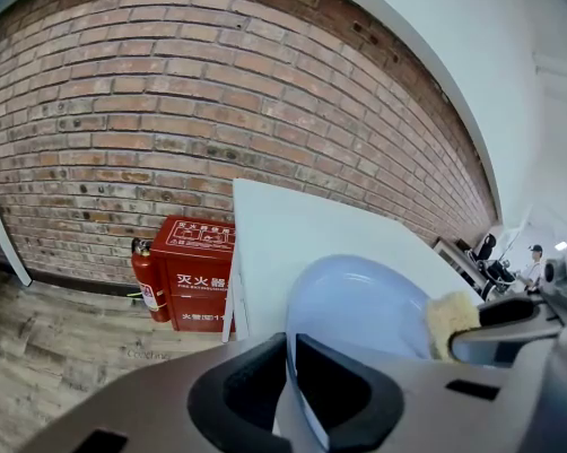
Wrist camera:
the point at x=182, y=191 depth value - 576 mm
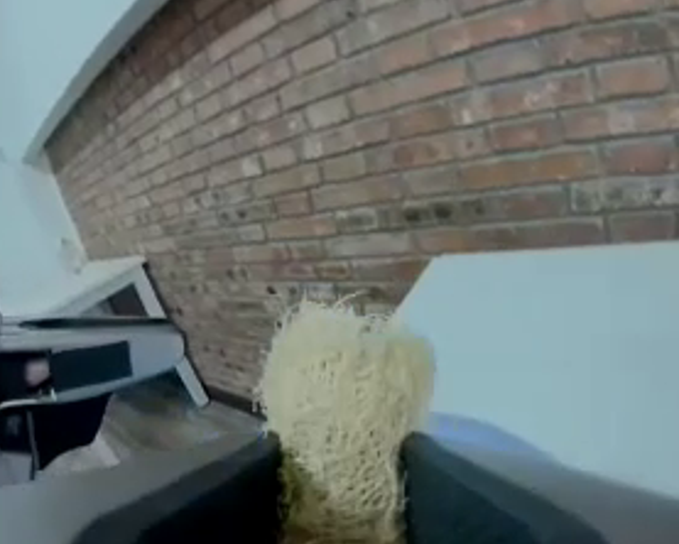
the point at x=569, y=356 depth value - 324 mm
